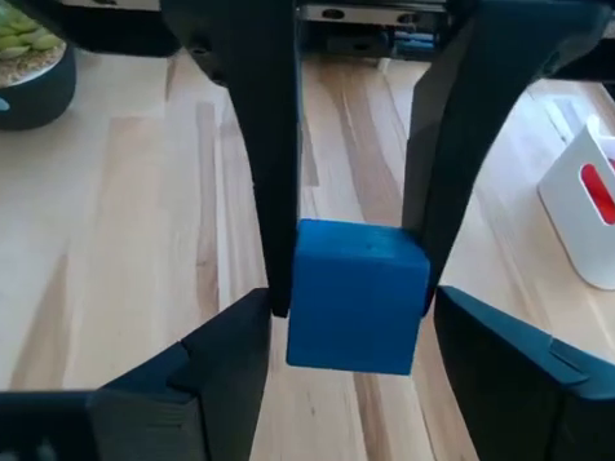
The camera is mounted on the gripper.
Input: Check whether the point at [195, 221] lies at a greater depth than the point at [80, 350]. True or false?
Output: true
Input: am i right that the point at [313, 363] is further from camera than the point at [456, 255]
True or false?
Output: false
Input: Tell me the distance from the viewpoint to the point at [482, 40]. Report lengths in centimetres. Leave out the unit.
Output: 8.9
Input: What's the distance to the point at [288, 140] from the camera position? Report lengths in centimetres. Leave out the unit.
Output: 9.9
Input: Say the depth of the point at [566, 200]. Report lengths in centimetres. Leave out the unit.
Output: 37.5
